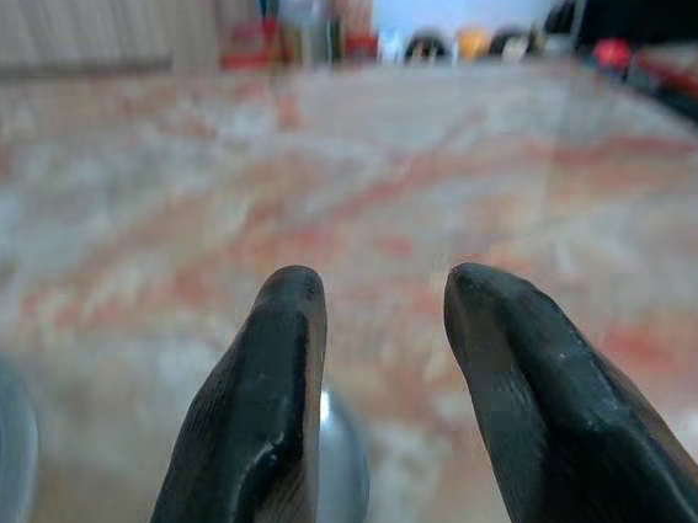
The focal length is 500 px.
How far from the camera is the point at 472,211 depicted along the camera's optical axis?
1.092ft

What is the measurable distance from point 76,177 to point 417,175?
286mm

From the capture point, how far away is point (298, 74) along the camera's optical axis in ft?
2.352

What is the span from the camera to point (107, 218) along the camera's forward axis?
34.6 centimetres

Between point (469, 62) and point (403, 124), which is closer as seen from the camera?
point (403, 124)

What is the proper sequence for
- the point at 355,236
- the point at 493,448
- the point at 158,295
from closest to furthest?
1. the point at 493,448
2. the point at 158,295
3. the point at 355,236

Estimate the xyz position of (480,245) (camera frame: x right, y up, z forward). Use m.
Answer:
(0.076, 0.010, 0.294)

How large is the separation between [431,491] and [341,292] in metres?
0.116

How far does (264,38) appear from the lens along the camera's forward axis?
113.4 cm

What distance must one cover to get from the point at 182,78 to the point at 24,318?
55.7cm

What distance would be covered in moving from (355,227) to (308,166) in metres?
0.114

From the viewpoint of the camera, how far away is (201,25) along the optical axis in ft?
3.208

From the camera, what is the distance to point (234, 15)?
3.572 feet

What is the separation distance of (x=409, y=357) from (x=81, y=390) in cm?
14.0

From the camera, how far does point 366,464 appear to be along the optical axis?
175 mm

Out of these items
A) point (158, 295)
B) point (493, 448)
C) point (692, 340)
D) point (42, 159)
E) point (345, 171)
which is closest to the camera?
point (493, 448)

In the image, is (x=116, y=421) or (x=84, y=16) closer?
(x=116, y=421)

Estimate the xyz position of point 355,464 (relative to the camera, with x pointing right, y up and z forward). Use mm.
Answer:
(2, -70, 174)

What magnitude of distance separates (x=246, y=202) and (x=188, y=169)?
0.306 ft

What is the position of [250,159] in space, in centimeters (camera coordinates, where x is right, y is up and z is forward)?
(-8.7, 8.9, 43.2)

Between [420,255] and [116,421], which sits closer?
[116,421]

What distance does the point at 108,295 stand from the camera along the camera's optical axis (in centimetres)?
26.7

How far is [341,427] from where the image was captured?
187 mm
